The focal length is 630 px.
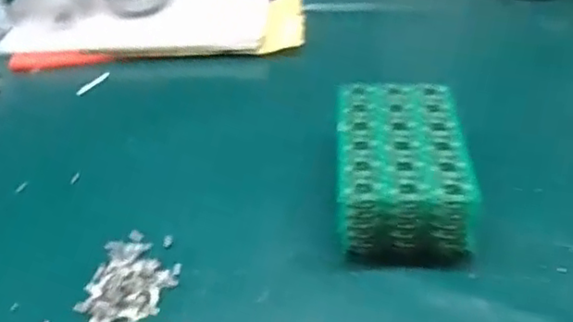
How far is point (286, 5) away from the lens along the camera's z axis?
100.1 centimetres

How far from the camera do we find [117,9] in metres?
1.017

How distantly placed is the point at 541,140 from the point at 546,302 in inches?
11.22

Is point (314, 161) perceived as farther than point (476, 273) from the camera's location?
Yes

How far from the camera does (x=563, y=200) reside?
25.74 inches

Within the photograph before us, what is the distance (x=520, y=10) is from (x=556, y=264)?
0.636 metres

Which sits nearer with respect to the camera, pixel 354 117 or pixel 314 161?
pixel 354 117

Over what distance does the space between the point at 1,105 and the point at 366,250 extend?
1.854 feet

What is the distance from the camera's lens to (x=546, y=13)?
1.063m

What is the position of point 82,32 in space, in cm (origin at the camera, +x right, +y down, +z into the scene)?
(-32.6, -20.6, 100.0)

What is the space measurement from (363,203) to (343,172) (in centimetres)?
4.0

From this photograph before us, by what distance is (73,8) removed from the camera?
3.274 ft

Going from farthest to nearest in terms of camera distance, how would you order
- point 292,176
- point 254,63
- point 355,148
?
point 254,63
point 292,176
point 355,148

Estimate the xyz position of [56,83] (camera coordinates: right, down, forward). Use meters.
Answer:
(-0.329, -0.112, 0.901)

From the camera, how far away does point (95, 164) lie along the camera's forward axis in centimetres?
74.8

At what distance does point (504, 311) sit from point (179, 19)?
0.739 meters

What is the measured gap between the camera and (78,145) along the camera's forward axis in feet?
2.542

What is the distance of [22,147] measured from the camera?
0.774 meters

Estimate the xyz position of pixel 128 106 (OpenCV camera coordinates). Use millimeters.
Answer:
(-210, -72, 832)

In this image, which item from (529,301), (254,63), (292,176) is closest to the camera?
(529,301)

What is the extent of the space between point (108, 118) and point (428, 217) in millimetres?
440

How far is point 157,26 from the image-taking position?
3.451 ft

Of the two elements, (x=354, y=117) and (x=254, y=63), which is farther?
(x=254, y=63)
